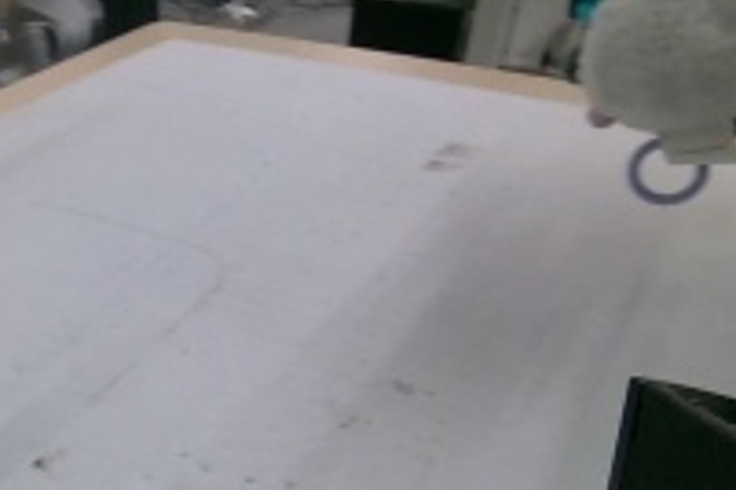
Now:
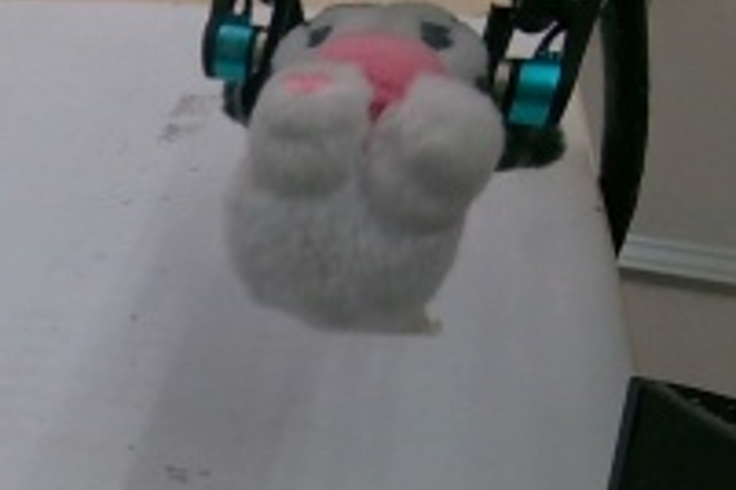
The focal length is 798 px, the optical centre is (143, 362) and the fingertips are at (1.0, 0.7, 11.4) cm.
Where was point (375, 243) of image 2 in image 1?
[712, 30]
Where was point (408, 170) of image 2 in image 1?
out of view
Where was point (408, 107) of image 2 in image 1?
out of view
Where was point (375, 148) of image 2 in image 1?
out of view
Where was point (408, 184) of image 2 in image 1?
out of view
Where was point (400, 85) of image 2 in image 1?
out of view
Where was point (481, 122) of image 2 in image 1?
out of view
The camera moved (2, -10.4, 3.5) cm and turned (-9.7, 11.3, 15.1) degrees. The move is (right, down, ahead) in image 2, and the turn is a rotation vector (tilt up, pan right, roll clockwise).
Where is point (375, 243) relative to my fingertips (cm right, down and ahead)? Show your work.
Same point in image 1: (712, 30)
Lens distortion: small
Corrected for the turn = (712, 30) rotated by (9.7, -11.3, -15.1) degrees = (428, -216)
Disparity in y = -216 - 243 = -459 px
Pixels from centre = -216 - 362 = -578 px
Depth = (focal length * move down - pixels from centre * move ahead) / disparity = (798 * (-10.4) - (-578) * 3.5) / (-459) = (-8299.2 - (-2023)) / (-459) = -6276.2 / (-459) = 13.7 cm
Right of the camera = (x - centre x) * depth / focal length = (375 - 143) * 13.7 / 798 = 4.0 cm
Down from the camera = (y - centre y) * depth / focal length = (243 - 362) * 13.7 / 798 = -2.0 cm
From the fingertips = (right, down, depth) - fingertips = (4.0, -2.0, 13.7) - (1.0, 0.7, 11.4) = (3.0, -2.7, 2.3) cm
If I closed now, would that point be between the fingertips? no
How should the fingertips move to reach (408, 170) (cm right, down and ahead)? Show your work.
Same point in image 1: out of view, so can't triangulate
Depth: about 13.6 cm
Right of the camera = (x - centre x) * depth / focal length = (408 - 143) * 13.6 / 798 = 4.5 cm
Down from the camera = (y - centre y) * depth / focal length = (170 - 362) * 13.6 / 798 = -3.3 cm
From the fingertips = (right, down, depth) - fingertips = (4.5, -3.3, 13.6) - (1.0, 0.7, 11.4) = (3.5, -4.0, 2.2) cm
If I closed now, would that point be between the fingertips? no
